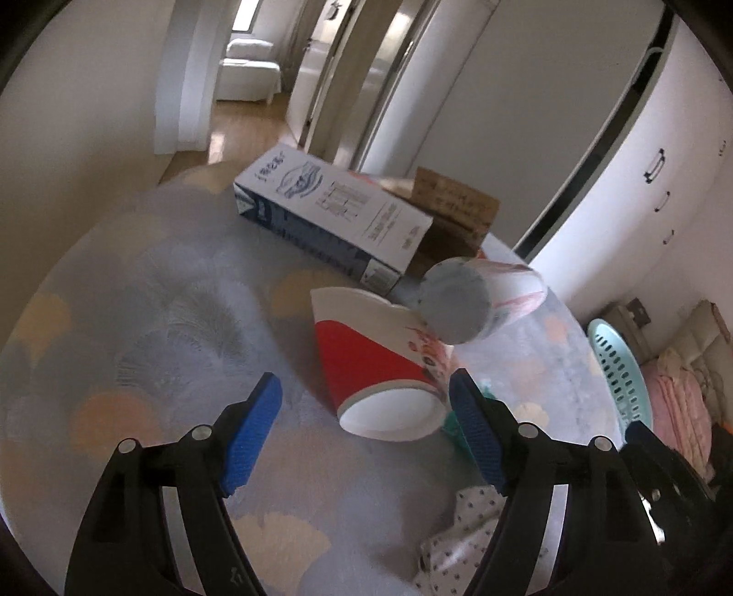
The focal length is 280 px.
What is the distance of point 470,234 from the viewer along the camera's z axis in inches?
7.40

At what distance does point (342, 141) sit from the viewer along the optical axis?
1.021 m

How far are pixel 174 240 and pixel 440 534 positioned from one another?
235 mm

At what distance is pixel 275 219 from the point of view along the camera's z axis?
0.557 feet

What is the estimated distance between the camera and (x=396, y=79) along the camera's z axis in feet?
2.233

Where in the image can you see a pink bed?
(682, 404)

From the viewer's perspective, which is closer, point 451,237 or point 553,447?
point 553,447

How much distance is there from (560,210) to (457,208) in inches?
19.19

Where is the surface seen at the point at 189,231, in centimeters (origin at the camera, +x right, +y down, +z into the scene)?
(-12.2, -5.0, 16.3)

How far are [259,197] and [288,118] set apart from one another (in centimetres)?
305.7

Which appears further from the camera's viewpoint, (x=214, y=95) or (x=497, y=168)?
(x=214, y=95)

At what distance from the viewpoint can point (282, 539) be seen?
8.7 centimetres

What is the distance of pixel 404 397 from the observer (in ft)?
0.347

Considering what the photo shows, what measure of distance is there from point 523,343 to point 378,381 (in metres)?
0.198

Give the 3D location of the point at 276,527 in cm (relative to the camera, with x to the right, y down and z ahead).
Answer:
(-3.9, 9.7, 8.9)

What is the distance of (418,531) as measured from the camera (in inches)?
4.15

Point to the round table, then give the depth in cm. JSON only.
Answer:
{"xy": [151, 330], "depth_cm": 11.7}

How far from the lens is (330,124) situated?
5.864 ft

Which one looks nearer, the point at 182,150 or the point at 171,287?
the point at 171,287
